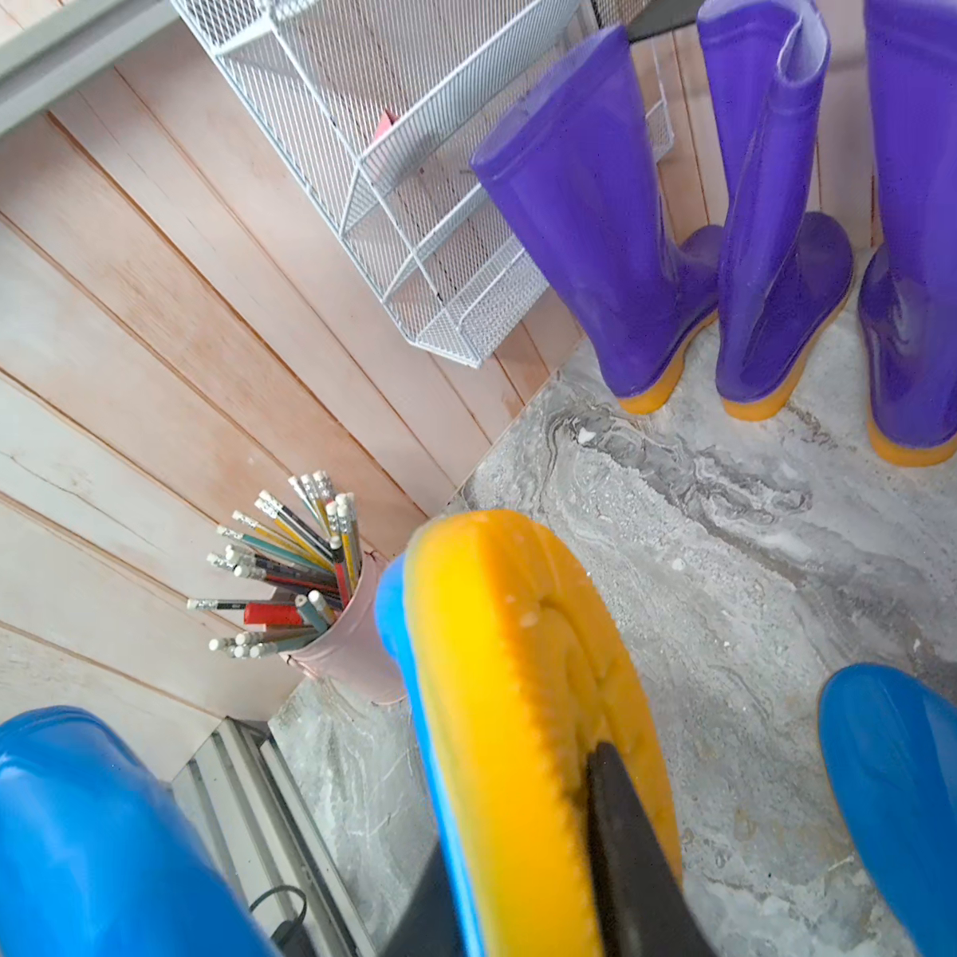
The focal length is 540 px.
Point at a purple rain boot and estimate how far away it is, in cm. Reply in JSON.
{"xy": [561, 164], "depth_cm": 37.4}
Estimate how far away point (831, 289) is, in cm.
45.3
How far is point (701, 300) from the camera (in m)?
0.48
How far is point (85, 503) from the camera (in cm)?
40.4
